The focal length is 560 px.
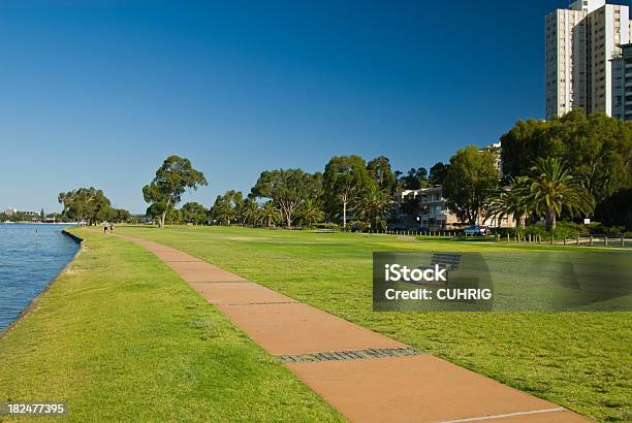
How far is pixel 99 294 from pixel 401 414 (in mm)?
11031

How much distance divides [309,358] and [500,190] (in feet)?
211

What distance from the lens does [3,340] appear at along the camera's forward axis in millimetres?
9391

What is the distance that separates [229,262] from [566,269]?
45.9ft

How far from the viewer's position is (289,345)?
7902 millimetres

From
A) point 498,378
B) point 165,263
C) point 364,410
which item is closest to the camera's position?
point 364,410

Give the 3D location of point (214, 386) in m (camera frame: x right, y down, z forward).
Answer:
(-1.08, 1.85, 5.92)

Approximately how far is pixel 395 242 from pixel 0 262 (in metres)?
29.6

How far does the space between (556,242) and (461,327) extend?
46.1 metres

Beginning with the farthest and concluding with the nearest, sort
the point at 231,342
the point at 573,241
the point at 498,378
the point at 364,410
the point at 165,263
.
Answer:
the point at 573,241, the point at 165,263, the point at 231,342, the point at 498,378, the point at 364,410

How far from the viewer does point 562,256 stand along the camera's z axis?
32531 millimetres

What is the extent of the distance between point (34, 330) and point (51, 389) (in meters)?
4.80

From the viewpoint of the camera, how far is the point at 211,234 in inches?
2803

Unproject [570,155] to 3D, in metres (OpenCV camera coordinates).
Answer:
(30.51, -6.75, 67.00)

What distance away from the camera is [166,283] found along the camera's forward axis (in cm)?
1576

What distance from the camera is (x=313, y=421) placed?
16.1 ft

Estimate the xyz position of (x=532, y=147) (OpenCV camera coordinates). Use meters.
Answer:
(28.78, -8.59, 74.38)

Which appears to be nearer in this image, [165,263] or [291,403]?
[291,403]

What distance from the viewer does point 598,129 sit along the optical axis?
66.9 meters

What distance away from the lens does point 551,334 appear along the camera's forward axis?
8914mm

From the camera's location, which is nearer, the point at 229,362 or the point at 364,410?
the point at 364,410

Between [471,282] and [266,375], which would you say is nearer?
[266,375]

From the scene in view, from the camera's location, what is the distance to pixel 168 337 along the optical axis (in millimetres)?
8328
